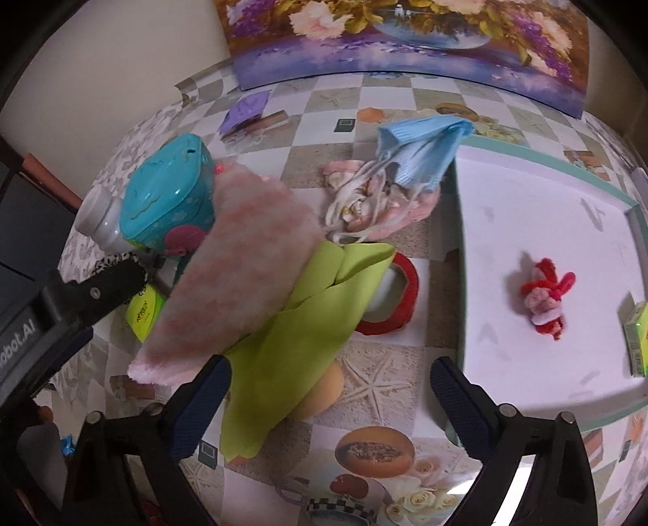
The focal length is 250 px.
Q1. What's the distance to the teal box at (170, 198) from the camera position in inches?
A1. 5.0

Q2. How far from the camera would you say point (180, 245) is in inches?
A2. 6.7

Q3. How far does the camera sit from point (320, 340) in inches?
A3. 5.4

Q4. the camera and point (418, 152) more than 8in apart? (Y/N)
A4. N

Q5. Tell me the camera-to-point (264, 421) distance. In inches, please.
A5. 5.2

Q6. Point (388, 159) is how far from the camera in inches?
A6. 5.7

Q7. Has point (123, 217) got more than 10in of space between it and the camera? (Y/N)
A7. N

